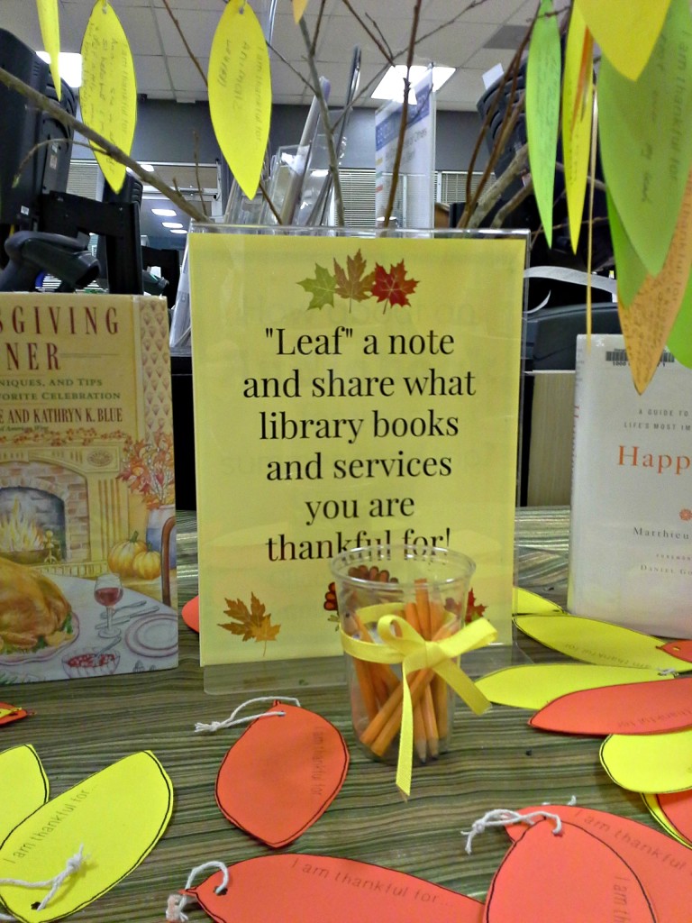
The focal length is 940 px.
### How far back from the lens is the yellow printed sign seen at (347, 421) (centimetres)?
62.5cm

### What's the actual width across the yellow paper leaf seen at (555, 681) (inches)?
2.1in

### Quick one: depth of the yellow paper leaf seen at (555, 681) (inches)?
23.7in

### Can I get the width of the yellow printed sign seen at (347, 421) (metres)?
0.225m

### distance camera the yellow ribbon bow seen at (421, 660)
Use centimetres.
50.2cm

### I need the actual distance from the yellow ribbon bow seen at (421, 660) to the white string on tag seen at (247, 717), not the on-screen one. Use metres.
0.122m

